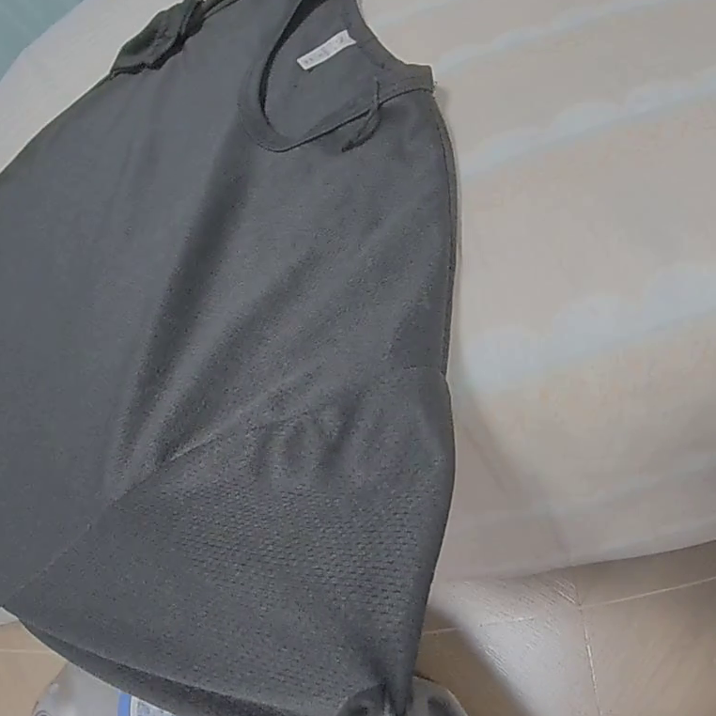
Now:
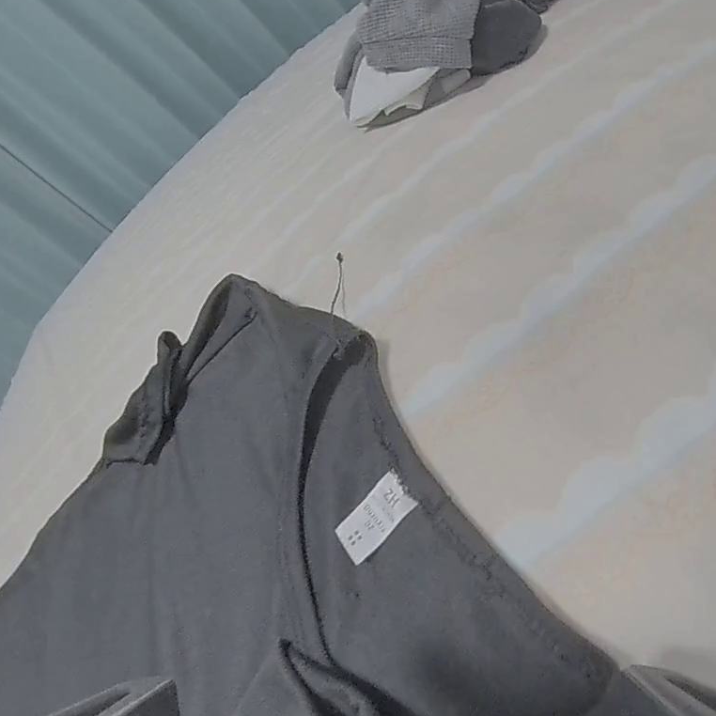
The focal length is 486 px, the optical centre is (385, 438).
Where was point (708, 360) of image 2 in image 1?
out of view
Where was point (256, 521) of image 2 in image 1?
[235, 75]
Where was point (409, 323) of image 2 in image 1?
out of view
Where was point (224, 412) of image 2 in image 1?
[226, 33]
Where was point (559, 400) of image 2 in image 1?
[462, 7]
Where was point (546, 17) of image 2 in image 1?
out of view
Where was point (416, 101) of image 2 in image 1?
out of view
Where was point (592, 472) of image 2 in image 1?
[467, 30]
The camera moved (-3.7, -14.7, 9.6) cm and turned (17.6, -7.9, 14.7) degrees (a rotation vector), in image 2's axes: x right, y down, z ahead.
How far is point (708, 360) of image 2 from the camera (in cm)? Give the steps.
Same point in image 1: out of view, so can't triangulate
Estimated depth: about 13.2 cm
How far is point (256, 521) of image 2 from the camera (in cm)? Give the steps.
Same point in image 1: (235, 75)
Lens distortion: too large to triangulate
Estimated depth: about 21.5 cm
